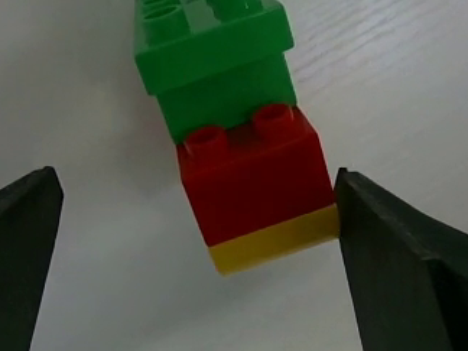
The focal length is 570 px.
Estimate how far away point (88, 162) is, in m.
0.184
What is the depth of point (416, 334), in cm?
8.9
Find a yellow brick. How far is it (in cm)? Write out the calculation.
Pixel: (312, 228)
Opposite edges: (214, 262), (338, 219)
Apparent span = √((338 - 214)² + (262 - 219)²) = 131 px
Real span ≈ 3.0 cm
Depth = focal length × real span / apparent span = 570 × 3.0 / 131 = 13.1 cm
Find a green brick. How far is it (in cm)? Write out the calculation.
Pixel: (213, 36)
Opposite edges: (139, 69), (286, 20)
Apparent span = √((286 - 139)² + (69 - 20)²) = 155 px
Real span ≈ 3.1 cm
Depth = focal length × real span / apparent span = 570 × 3.1 / 155 = 11.4 cm
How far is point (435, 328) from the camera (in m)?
0.080
